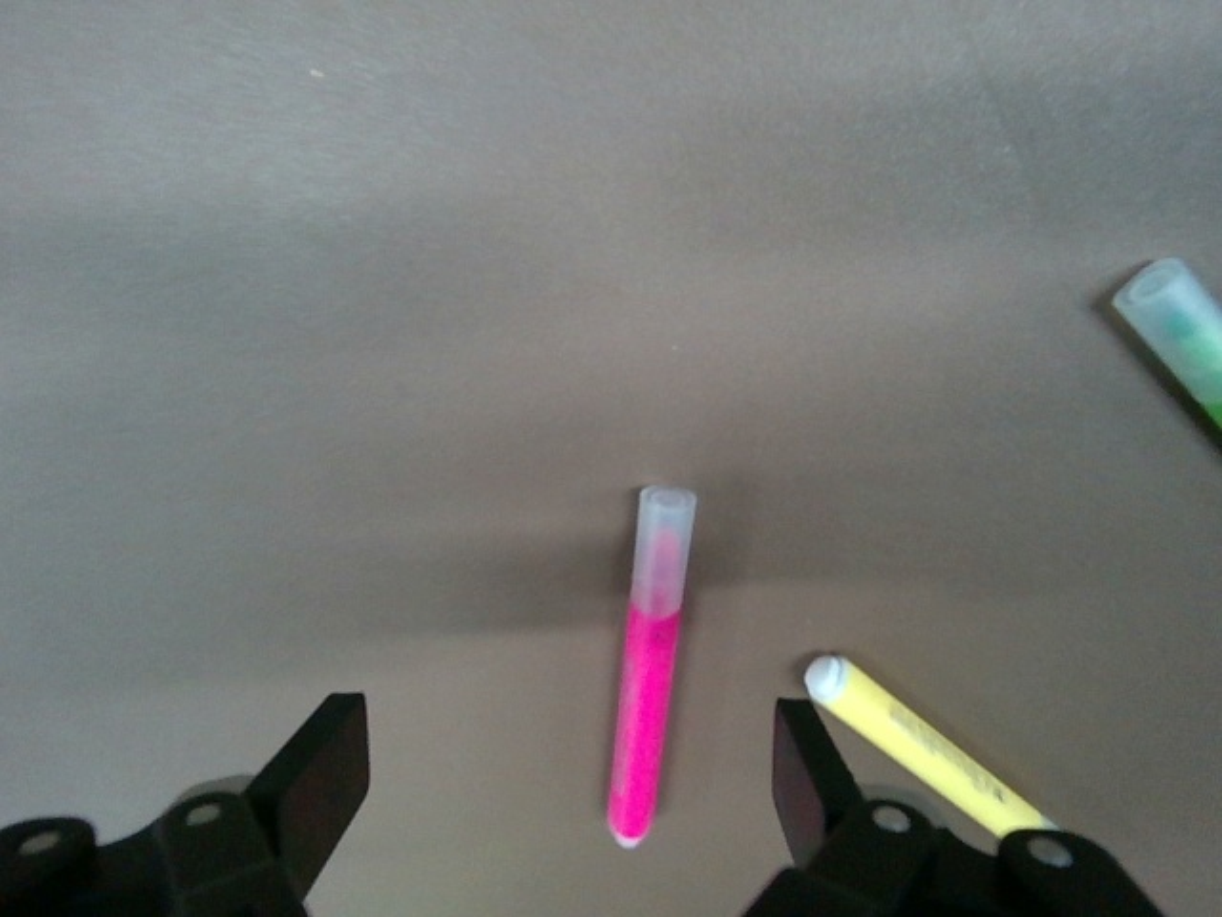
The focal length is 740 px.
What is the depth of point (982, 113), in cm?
16.6
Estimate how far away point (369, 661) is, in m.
0.245
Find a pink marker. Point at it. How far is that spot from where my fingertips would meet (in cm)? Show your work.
Where the fingertips would meet: pixel (569, 746), depth: about 16.4 cm
Pink marker: pixel (650, 669), depth: about 22.5 cm
Forward = object depth - fingertip depth = 22.5 - 16.4 = 6.1 cm
Right of the fingertips: about 2.1 cm
Down from the fingertips: about 0.0 cm
Straight-line distance = sqrt(forward^2 + right^2 + down^2) = sqrt(6.1^2 + 2.1^2 + 0.0^2) = 6.5 cm
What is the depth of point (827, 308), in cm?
18.6
